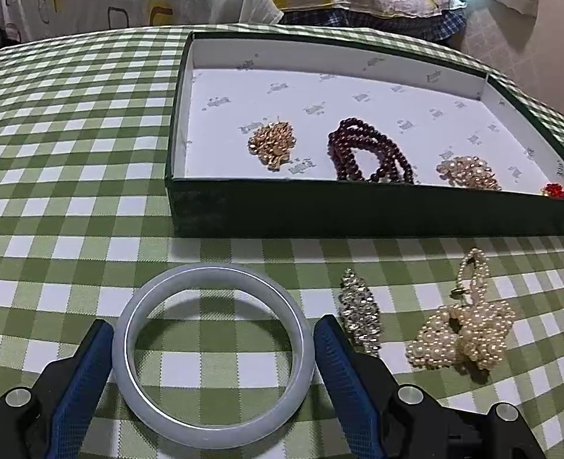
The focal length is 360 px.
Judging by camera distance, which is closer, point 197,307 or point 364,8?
point 197,307

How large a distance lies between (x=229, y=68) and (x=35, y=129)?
6.91 inches

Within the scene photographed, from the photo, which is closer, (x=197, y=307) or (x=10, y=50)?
(x=197, y=307)

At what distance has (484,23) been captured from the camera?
4.325ft

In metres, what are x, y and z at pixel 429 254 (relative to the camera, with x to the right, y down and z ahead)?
(0.080, 0.013, 0.181)

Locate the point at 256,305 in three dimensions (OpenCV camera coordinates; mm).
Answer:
(-10, 31, 146)

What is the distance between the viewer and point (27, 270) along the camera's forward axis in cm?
13.5

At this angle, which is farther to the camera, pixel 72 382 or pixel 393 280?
pixel 393 280

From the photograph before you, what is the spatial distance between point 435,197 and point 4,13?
2.015 meters

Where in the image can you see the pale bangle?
[213, 356]

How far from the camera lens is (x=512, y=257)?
0.191m

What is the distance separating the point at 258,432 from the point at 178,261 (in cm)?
8.4

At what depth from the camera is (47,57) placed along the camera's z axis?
1.006 feet

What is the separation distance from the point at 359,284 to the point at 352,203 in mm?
36

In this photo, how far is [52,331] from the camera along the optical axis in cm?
11.9

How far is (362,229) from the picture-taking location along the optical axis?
176 mm

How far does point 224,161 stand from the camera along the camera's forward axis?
203mm

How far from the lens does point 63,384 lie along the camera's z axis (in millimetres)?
71
